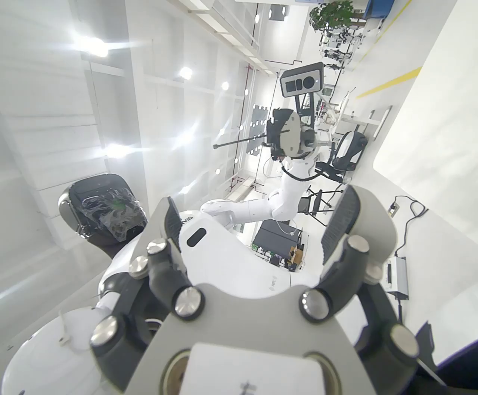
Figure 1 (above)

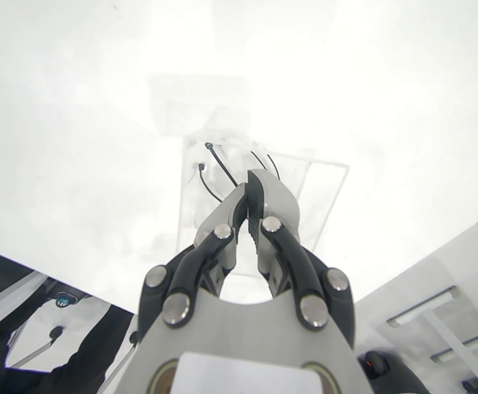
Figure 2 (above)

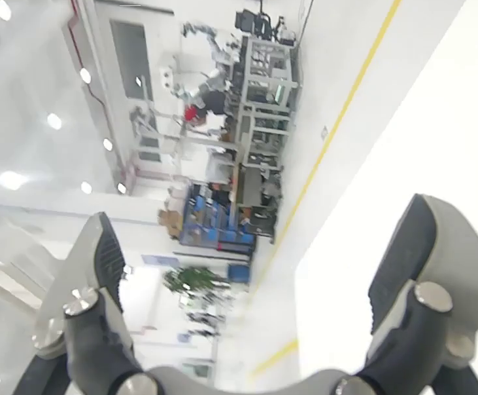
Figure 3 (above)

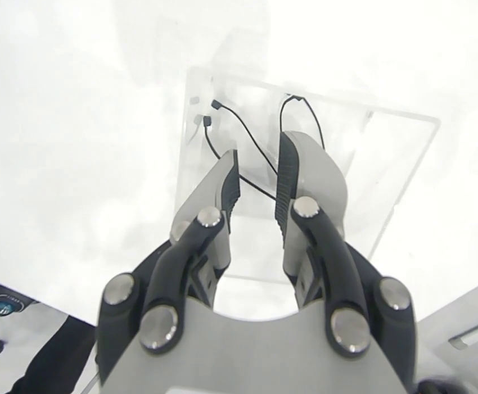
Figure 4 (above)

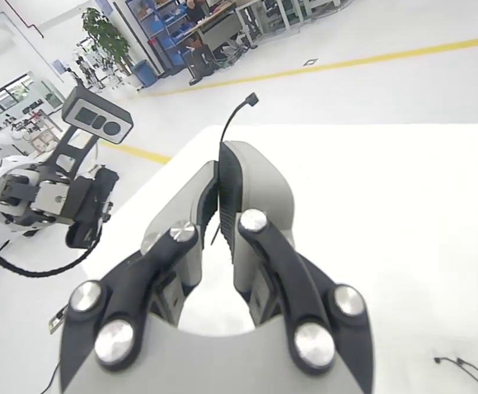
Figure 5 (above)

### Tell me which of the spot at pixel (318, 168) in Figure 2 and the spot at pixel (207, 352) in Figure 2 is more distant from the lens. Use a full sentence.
Between the spot at pixel (207, 352) in Figure 2 and the spot at pixel (318, 168) in Figure 2, the one that lies farther from the camera is the spot at pixel (318, 168) in Figure 2.

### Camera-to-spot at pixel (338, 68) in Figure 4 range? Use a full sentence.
Relative to the camera, the spot at pixel (338, 68) in Figure 4 sits at a depth of 0.11 m.

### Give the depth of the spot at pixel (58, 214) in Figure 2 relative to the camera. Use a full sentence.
The scene depth at the spot at pixel (58, 214) in Figure 2 is 0.16 m.

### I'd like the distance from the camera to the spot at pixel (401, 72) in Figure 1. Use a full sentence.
Looking through the camera, the spot at pixel (401, 72) in Figure 1 is about 2.41 m away.

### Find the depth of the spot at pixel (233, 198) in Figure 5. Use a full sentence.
The spot at pixel (233, 198) in Figure 5 lies at roughly 0.10 m from the camera.

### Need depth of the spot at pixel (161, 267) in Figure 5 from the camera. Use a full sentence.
The picture puts the spot at pixel (161, 267) in Figure 5 at a depth of 0.08 m.

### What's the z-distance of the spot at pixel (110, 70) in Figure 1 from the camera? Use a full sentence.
The spot at pixel (110, 70) in Figure 1 sits 2.74 m from the camera.

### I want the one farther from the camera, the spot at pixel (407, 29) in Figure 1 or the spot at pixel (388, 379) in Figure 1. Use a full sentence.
Measured from the camera, the farther of the spot at pixel (407, 29) in Figure 1 and the spot at pixel (388, 379) in Figure 1 is the spot at pixel (407, 29) in Figure 1.

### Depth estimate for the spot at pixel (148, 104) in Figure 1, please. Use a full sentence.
By my estimate, the spot at pixel (148, 104) in Figure 1 is 3.36 m from the camera.

